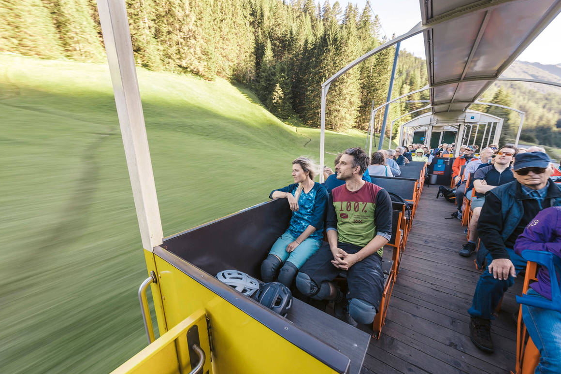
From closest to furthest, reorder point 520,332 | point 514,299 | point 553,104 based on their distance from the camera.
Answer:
1. point 520,332
2. point 514,299
3. point 553,104

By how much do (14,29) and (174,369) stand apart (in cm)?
468

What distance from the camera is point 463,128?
553 inches

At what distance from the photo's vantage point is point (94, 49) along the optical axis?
14.4 ft

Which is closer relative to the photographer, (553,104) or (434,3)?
(434,3)

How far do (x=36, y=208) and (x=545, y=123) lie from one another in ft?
198

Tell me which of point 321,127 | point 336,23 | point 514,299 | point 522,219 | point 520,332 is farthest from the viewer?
point 336,23

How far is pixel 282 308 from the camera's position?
47.7 inches

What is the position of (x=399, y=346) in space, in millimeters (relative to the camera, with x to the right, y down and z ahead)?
(943, 1267, 1751)

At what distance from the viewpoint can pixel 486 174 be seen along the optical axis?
310cm

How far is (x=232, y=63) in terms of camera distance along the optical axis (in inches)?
506

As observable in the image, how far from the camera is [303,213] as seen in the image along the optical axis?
227 centimetres

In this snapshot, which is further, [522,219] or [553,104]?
[553,104]

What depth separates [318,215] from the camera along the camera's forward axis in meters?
2.18

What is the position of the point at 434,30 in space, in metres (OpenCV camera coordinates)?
(2.03, -2.06, 2.93)

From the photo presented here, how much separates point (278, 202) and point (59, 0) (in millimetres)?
5158

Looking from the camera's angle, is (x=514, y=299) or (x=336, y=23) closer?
(x=514, y=299)

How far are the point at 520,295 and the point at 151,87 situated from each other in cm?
886

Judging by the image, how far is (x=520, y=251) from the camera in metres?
1.45

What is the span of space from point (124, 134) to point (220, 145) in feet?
16.2

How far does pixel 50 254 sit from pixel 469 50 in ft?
19.1

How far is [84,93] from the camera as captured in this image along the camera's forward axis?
393cm

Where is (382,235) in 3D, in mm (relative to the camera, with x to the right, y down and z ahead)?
(828, 391, 1803)
